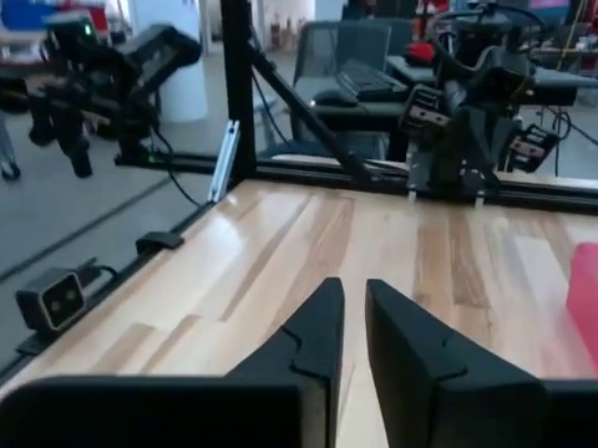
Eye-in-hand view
Relative to the camera, the point at (x=37, y=196) sits at a depth of 3.1 m.
The range from the camera to the point at (x=198, y=74) is 4.3 m.
The actual distance between the point at (x=115, y=225) and the point at (x=507, y=339) is close to 2.6 m.
The scene depth at the point at (x=507, y=339) is 0.4 m.
From the camera's viewpoint, the farther of the point at (x=435, y=54) and the point at (x=44, y=183) is the point at (x=44, y=183).
